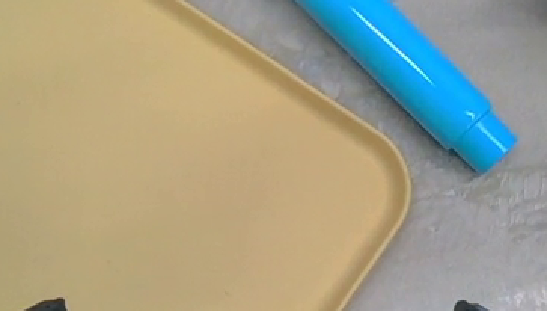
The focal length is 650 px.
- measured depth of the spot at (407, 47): 314 mm
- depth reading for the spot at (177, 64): 342 mm
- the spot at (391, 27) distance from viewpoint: 317 mm
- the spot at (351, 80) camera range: 342 mm
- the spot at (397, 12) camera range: 322 mm
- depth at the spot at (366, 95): 339 mm
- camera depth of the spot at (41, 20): 349 mm
